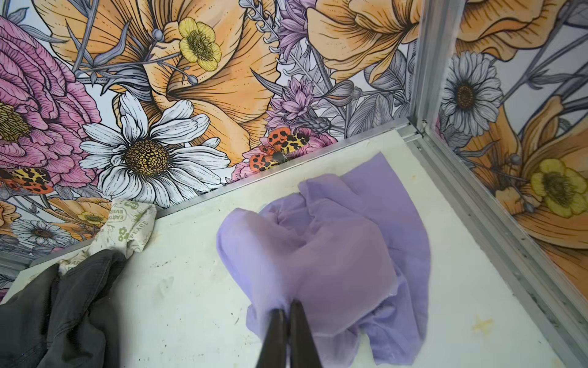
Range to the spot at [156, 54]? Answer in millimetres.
309 millimetres
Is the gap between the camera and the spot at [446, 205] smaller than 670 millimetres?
yes
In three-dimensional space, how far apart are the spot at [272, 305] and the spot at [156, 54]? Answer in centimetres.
37.7 centimetres
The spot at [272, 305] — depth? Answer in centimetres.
9.7 centimetres
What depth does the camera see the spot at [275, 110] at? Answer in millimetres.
400 millimetres
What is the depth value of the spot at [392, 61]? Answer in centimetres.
36.3 centimetres
